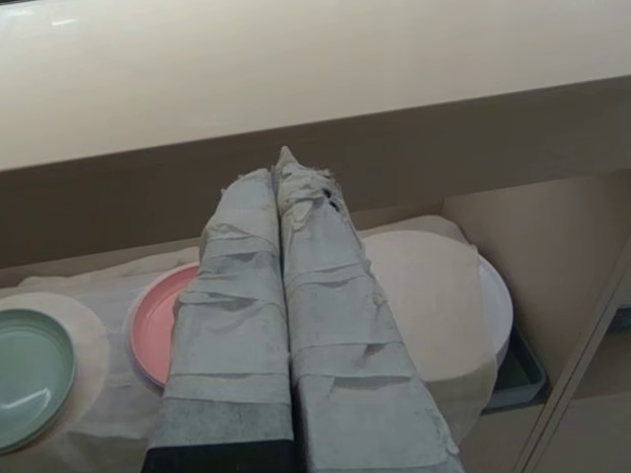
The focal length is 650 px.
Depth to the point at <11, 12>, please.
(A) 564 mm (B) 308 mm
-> (A) 564 mm
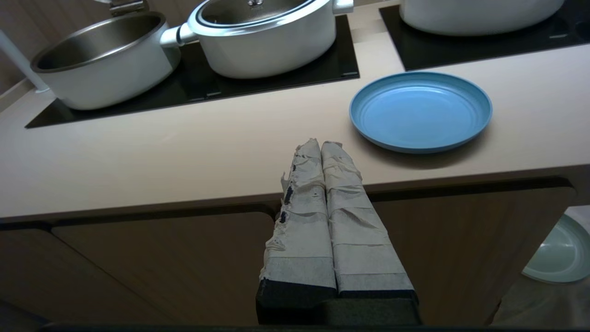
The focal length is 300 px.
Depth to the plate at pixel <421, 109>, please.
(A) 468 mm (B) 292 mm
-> (A) 468 mm
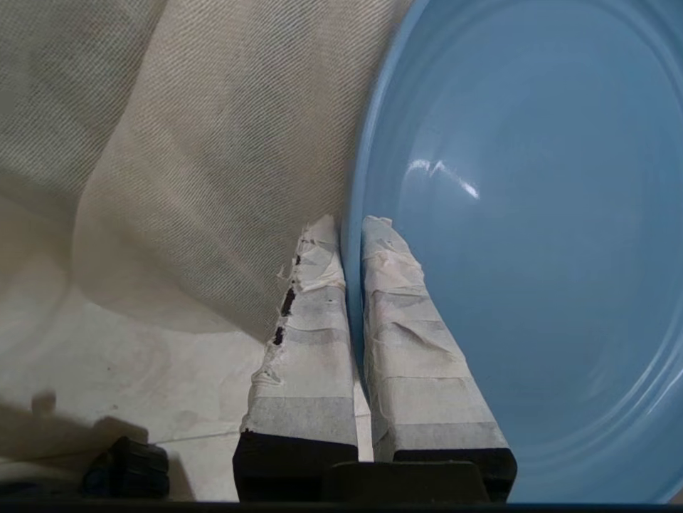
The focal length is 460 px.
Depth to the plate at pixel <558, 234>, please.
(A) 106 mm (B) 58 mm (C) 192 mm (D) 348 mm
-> (C) 192 mm
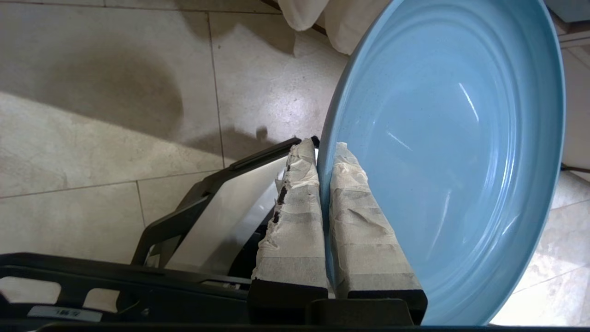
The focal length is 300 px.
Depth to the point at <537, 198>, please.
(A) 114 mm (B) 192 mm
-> (B) 192 mm
